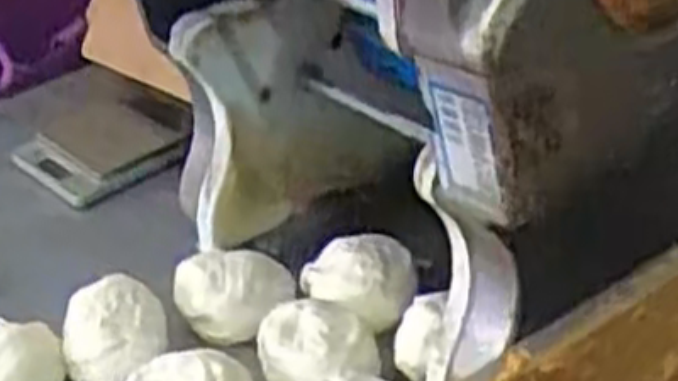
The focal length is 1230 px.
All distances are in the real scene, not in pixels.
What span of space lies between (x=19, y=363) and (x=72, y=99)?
34.7 centimetres

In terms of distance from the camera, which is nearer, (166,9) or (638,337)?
(638,337)

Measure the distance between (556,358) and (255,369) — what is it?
0.874 feet

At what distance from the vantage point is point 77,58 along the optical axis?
3.444 feet

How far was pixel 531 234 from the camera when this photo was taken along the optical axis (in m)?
0.56

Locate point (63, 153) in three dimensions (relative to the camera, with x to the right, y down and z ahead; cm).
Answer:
(-20.8, -2.8, 92.1)

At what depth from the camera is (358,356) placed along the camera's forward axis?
2.270 feet

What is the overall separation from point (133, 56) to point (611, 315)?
0.58 meters

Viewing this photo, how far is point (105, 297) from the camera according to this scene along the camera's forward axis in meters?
0.74

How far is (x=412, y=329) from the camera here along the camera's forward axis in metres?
0.71

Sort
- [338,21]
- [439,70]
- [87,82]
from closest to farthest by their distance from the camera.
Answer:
[439,70]
[338,21]
[87,82]

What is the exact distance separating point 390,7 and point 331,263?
0.858ft

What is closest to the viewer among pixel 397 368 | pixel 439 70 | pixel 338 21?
pixel 439 70

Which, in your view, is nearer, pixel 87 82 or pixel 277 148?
pixel 277 148

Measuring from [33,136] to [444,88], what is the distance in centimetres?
51.5

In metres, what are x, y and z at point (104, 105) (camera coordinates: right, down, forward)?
(-0.198, -0.071, 1.026)

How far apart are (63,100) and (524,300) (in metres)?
0.53

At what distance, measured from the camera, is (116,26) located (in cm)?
106.8

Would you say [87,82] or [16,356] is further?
[87,82]

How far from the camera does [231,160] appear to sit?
77.2 centimetres

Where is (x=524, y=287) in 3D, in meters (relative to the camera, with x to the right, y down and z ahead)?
(0.088, 0.046, 0.589)

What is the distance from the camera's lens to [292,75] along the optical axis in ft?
2.60

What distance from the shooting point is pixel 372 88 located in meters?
0.79
